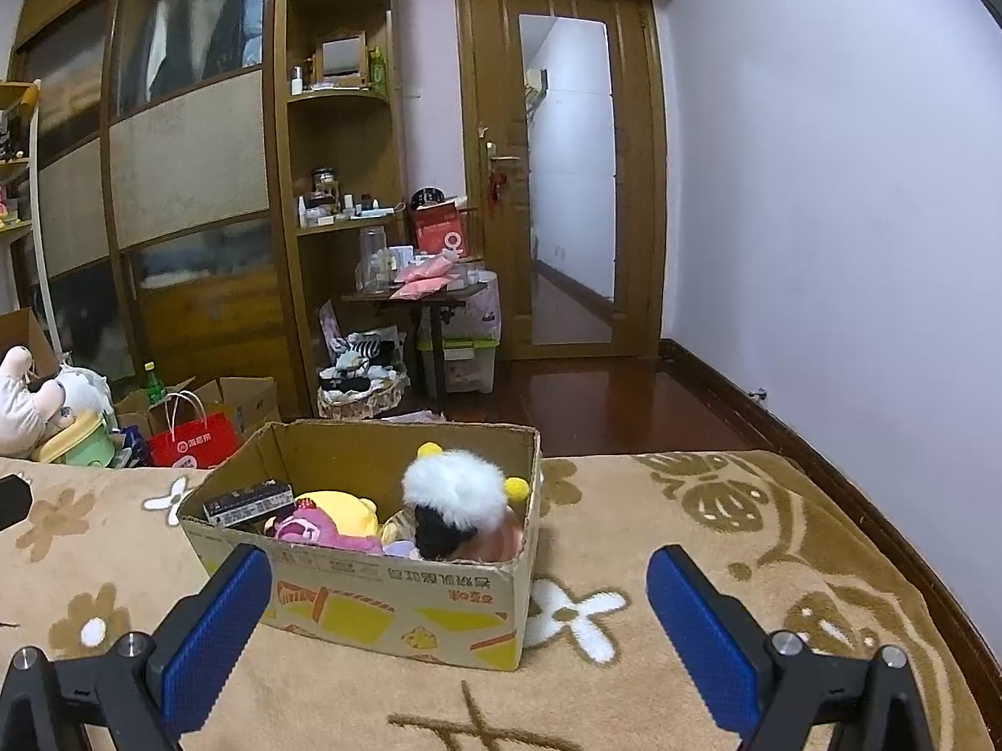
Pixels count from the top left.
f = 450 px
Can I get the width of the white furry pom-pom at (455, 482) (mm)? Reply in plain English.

To fit around the white furry pom-pom at (455, 482), the fingers should spread 41mm.

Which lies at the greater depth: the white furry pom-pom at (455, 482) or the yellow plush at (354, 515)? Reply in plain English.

Of the pair the white furry pom-pom at (455, 482) and the yellow plush at (354, 515), the one farther out is the yellow plush.

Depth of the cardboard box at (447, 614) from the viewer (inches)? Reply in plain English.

Looking through the camera, the cardboard box at (447, 614) is about 10in away.

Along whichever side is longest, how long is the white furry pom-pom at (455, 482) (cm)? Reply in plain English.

Tip to tip, the white furry pom-pom at (455, 482) measures about 6cm.

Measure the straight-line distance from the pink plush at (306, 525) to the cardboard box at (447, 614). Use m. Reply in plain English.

Going straight from the pink plush at (306, 525) to the cardboard box at (447, 614) covers 0.12m.

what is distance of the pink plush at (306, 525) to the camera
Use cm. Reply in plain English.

The pink plush at (306, 525) lies at roughly 29cm from the camera.

